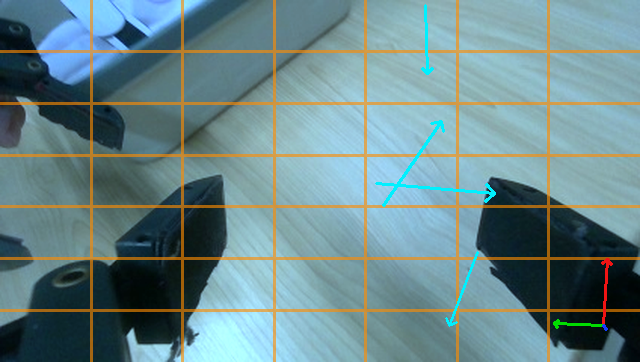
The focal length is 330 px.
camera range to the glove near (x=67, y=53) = 0.237 meters
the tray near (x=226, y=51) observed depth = 0.236 meters
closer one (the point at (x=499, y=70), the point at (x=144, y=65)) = the point at (x=144, y=65)
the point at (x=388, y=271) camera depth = 0.195 meters
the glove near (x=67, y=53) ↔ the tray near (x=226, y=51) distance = 0.117 meters
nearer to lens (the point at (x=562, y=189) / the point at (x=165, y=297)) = the point at (x=165, y=297)
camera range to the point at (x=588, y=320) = 0.066 meters
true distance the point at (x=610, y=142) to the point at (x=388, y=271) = 0.169 meters
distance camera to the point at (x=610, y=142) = 0.212 meters
